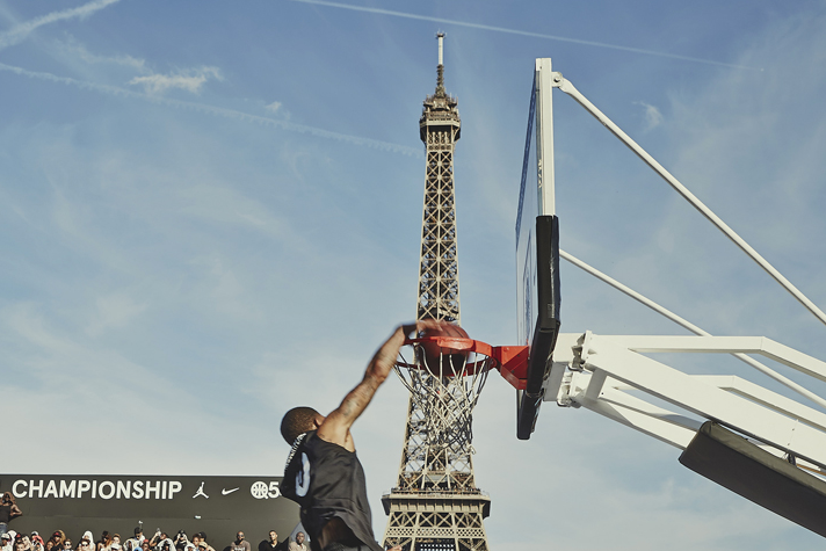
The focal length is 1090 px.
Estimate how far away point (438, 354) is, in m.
6.031
